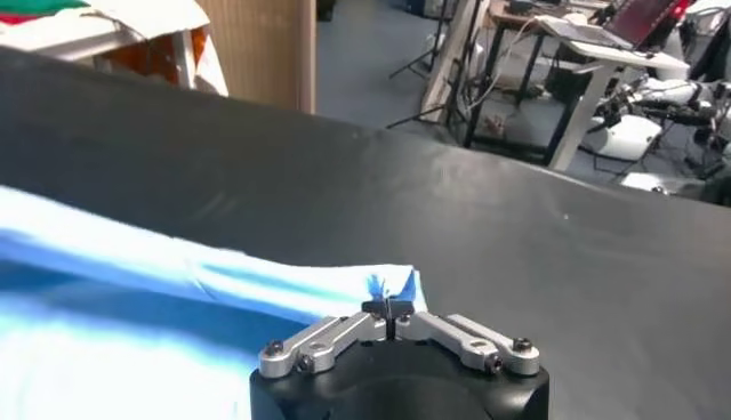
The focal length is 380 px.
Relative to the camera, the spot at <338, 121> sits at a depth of 55 centimetres.
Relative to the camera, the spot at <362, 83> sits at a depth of 309 centimetres.
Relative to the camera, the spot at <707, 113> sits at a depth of 107 centimetres.
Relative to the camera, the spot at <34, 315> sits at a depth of 26 centimetres.
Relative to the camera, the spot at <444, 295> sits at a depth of 32 centimetres.
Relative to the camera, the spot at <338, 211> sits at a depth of 39 centimetres.
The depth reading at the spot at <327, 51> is 367 centimetres.
